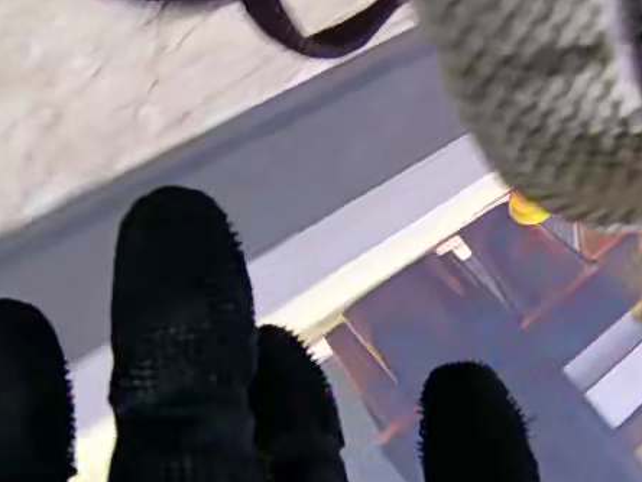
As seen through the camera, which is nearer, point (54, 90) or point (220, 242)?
point (220, 242)

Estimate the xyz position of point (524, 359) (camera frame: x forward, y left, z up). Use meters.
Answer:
(0.452, -0.119, -0.069)

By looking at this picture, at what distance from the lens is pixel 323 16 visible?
18.01 inches

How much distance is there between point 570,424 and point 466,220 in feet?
0.462

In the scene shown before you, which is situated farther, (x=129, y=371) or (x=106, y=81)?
(x=106, y=81)

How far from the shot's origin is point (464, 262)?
0.480 metres

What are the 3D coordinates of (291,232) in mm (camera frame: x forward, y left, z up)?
(464, 17, 4)

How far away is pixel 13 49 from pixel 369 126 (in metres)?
0.255

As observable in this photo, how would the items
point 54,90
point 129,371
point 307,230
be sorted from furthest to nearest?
1. point 307,230
2. point 54,90
3. point 129,371

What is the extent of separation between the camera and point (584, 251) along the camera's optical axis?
19.94 inches

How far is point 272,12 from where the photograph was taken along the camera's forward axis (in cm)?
29.3

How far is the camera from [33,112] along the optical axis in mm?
350

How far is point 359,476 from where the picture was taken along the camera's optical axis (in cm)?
39.3

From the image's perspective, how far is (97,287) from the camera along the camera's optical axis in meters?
0.424

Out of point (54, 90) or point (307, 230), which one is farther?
point (307, 230)

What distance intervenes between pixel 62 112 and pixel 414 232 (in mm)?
214

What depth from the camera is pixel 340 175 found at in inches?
19.40

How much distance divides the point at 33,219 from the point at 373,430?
21.6 cm

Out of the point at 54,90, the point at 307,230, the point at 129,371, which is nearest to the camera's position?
the point at 129,371

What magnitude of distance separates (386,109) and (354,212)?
0.278 ft

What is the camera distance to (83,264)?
429mm

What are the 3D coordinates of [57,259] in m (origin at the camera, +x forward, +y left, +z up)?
(0.427, 0.140, -0.011)

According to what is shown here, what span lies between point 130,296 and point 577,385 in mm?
397
